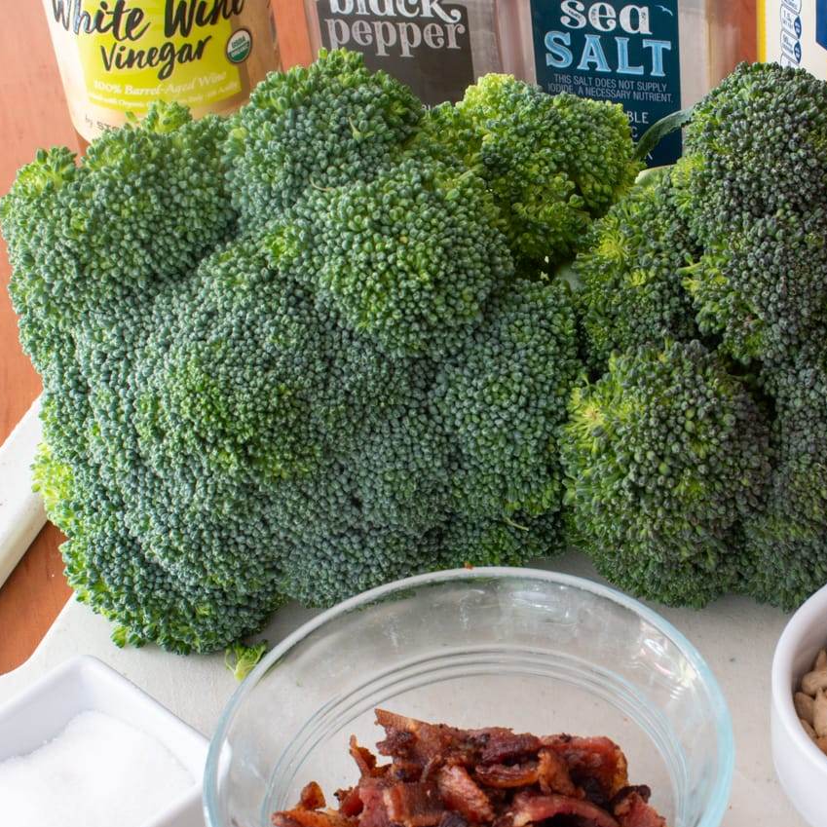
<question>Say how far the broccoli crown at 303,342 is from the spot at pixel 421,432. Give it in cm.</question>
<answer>The distance separating the broccoli crown at 303,342 and the spot at pixel 421,432 is roughly 3.8 cm.</answer>
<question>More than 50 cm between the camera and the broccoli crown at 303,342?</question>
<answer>yes</answer>
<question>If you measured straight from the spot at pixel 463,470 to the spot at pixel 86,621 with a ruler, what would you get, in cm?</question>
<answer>The actual distance between the spot at pixel 463,470 and the spot at pixel 86,621 is close to 11.0 cm.</answer>
